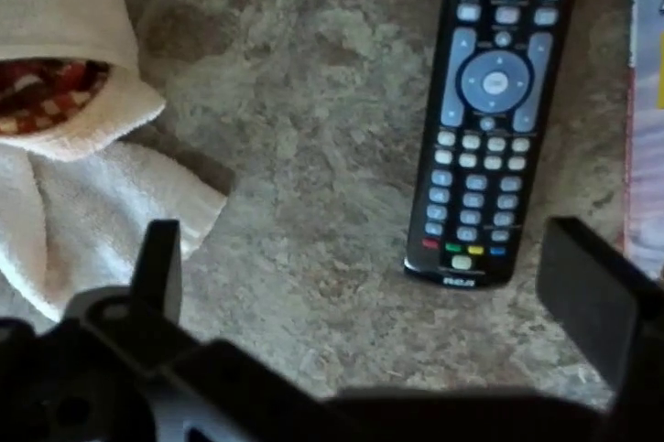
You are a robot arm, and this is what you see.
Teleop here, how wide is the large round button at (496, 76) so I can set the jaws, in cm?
I'd put it at 2.6 cm.
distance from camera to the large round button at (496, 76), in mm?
Maybe 260 mm.
